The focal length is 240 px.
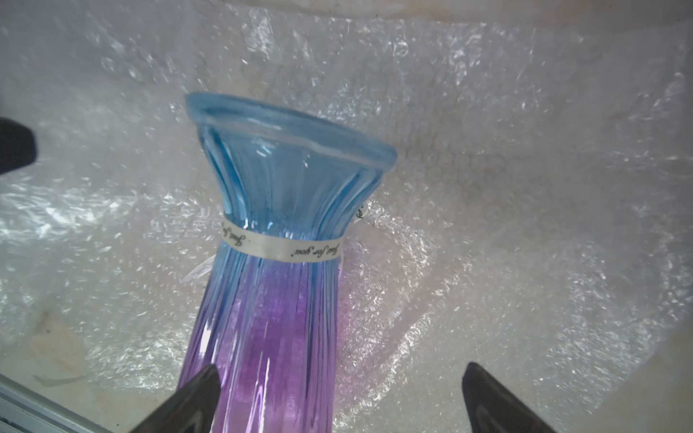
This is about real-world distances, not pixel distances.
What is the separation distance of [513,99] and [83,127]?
30.6 cm

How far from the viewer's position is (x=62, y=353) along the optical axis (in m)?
0.23

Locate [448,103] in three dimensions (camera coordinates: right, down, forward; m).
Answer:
(0.070, -0.075, 0.161)

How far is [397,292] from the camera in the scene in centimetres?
19.3

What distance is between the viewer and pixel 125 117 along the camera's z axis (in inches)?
7.02

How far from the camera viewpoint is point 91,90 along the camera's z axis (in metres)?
0.18

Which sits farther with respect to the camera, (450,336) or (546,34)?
(450,336)

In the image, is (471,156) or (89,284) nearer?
(471,156)

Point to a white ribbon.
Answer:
(280,249)

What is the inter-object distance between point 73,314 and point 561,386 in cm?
43.3

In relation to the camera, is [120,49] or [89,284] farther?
[89,284]

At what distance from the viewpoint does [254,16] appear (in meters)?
0.16

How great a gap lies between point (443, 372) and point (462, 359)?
0.064ft

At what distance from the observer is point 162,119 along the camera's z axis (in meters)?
0.18

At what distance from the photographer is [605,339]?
0.19 metres

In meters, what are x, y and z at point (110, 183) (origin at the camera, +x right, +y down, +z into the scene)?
(-0.182, -0.031, 0.191)

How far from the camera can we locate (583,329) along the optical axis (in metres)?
0.19

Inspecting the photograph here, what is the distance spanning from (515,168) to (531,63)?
0.198 feet
